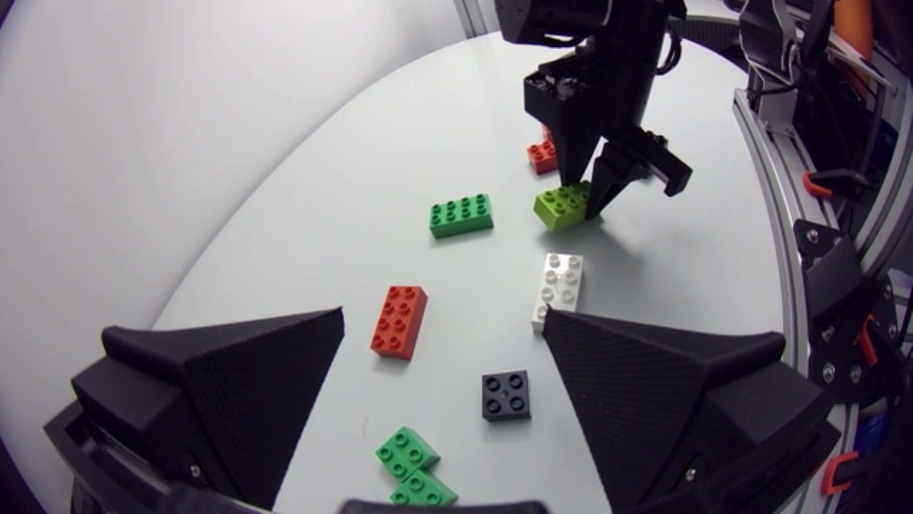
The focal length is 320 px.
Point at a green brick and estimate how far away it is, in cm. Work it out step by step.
Position in the image: (461, 216)
Edge pixels: (430, 222), (491, 209)
Size in pixels = √((491 - 430)² + (222 - 209)²) = 62 px
True size ≈ 6.3 cm
Distance = focal length · true size / size in pixels = 320 · 6.3 / 62 = 32.5 cm
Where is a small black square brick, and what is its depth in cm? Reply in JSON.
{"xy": [505, 386], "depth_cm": 19.8}
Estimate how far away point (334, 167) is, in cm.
54.8
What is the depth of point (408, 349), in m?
0.254
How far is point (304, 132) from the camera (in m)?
0.741
